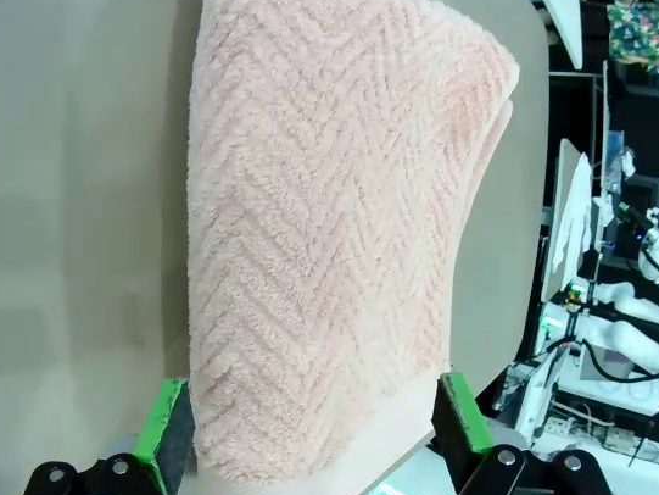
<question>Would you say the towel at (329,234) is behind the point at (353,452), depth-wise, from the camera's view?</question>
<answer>no</answer>
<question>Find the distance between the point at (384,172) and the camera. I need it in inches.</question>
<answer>That's 7.6 in.</answer>
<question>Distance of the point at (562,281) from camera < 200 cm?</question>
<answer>yes</answer>
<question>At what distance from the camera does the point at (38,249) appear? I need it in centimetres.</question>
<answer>It's about 13.4 cm away.</answer>
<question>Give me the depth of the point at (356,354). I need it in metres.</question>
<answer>The camera is 0.191 m from the point at (356,354).</answer>
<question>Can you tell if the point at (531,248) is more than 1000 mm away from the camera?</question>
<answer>no</answer>
